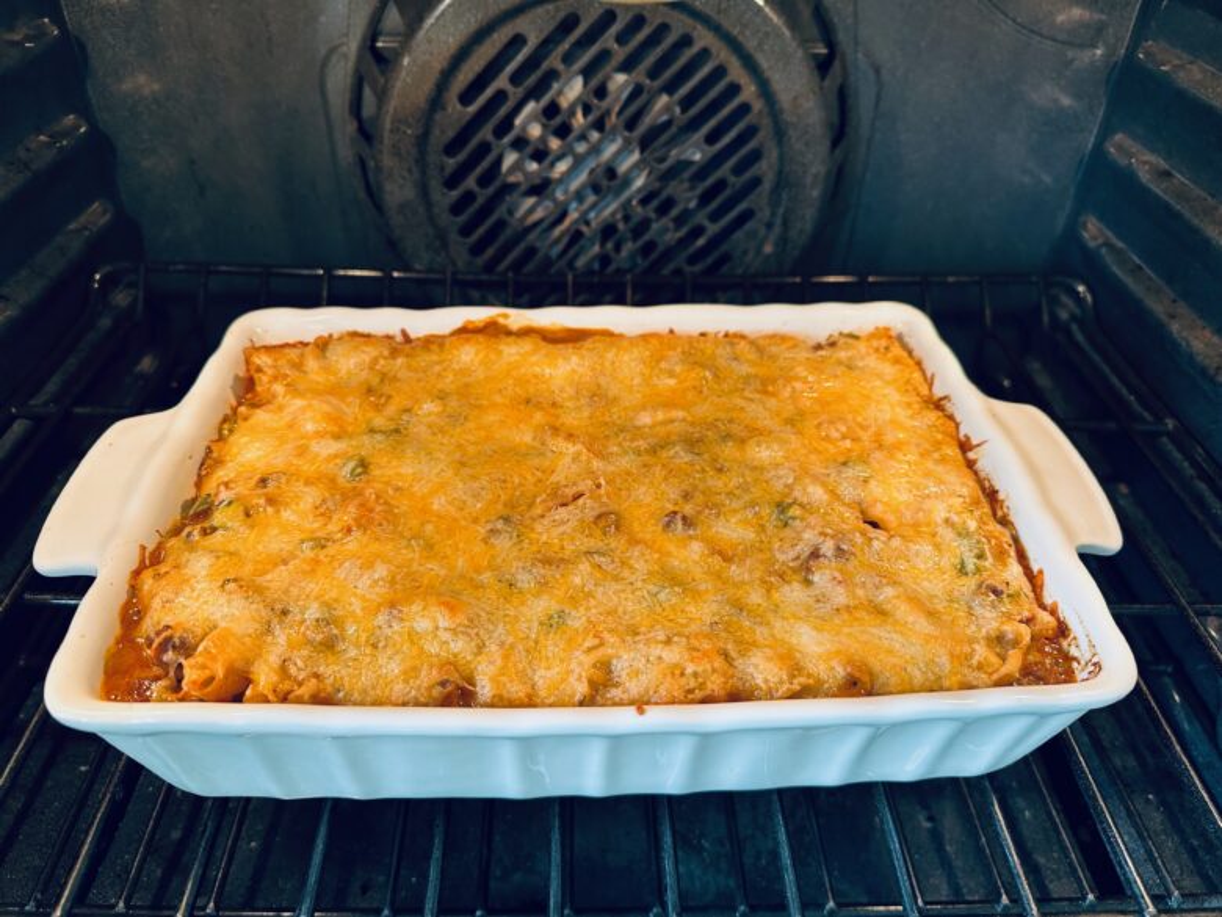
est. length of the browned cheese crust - 30.4 cm
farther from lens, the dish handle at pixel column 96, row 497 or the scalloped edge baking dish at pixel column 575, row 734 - the dish handle
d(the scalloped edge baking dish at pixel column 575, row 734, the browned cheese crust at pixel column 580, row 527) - 9.0 cm
